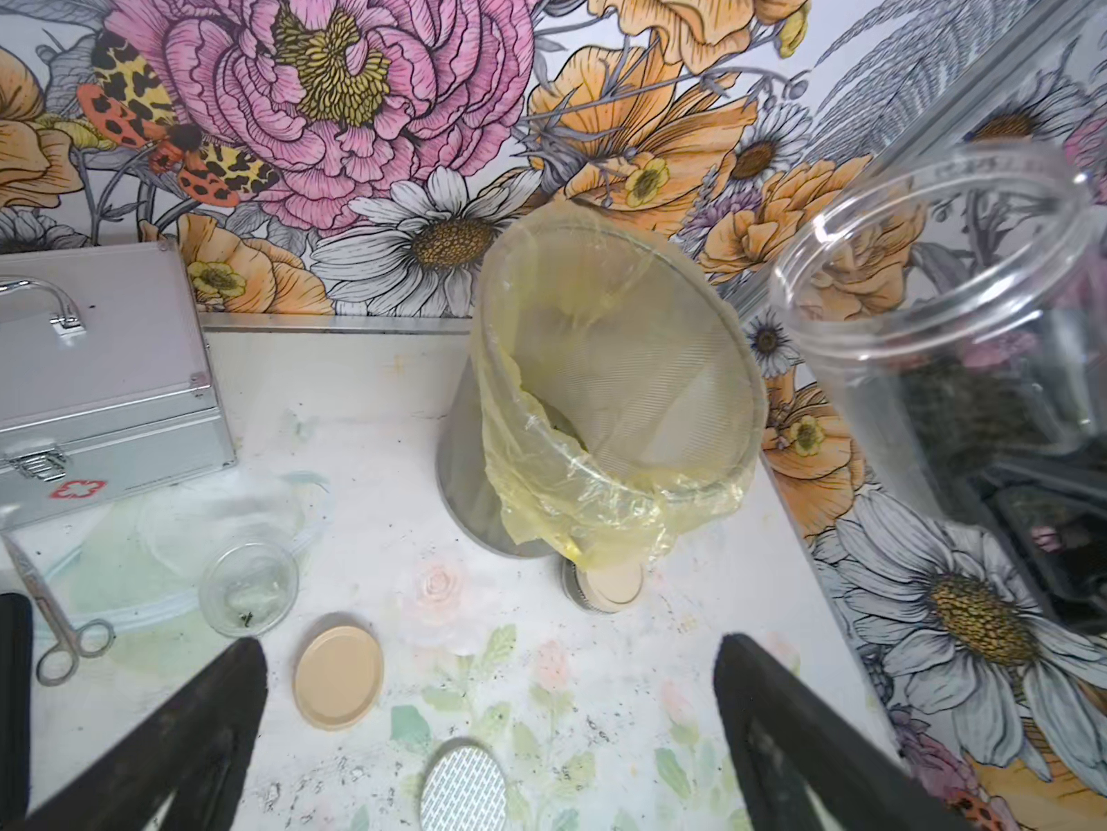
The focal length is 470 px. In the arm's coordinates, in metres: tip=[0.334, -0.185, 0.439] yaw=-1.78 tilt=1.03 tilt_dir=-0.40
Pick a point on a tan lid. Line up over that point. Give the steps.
Tan lid: at (339, 670)
Where the gripper would land: (363, 688)
Offset right in the picture ≈ -0.024 m
Offset up in the picture ≈ 0.014 m
Picture right, in the arm's axes = (cos(yaw), sin(yaw)) = (cos(-1.78), sin(-1.78)) = (-0.208, -0.978)
Picture up, in the arm's axes = (-sin(yaw), cos(yaw)) = (0.978, -0.208)
Move = offset right × picture right + offset up × picture up = -0.024 × (-0.208, -0.978) + 0.014 × (0.978, -0.208) = (0.019, 0.021) m
New position = tip + move = (0.334, -0.185) + (0.019, 0.021) = (0.353, -0.164) m
Length of the move = √(0.019² + 0.021²) = 0.028 m
Lined up already (within 0.02 m)? 0.028 ≥ 0.02, so no
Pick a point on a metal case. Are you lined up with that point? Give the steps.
Metal case: at (21, 413)
Where the gripper would land: (363, 688)
Offset right in the picture ≈ -0.269 m
Offset up in the picture ≈ 0.159 m
Picture right, in the arm's axes = (cos(yaw), sin(yaw)) = (cos(-1.78), sin(-1.78)) = (-0.208, -0.978)
Picture up, in the arm's axes = (-sin(yaw), cos(yaw)) = (0.978, -0.208)
Move = offset right × picture right + offset up × picture up = -0.269 × (-0.208, -0.978) + 0.159 × (0.978, -0.208) = (0.211, 0.230) m
New position = tip + move = (0.334, -0.185) + (0.211, 0.230) = (0.545, 0.045) m
Length of the move = √(0.211² + 0.230²) = 0.312 m
Lined up (within 0.02 m)? 0.312 ≥ 0.02, so no
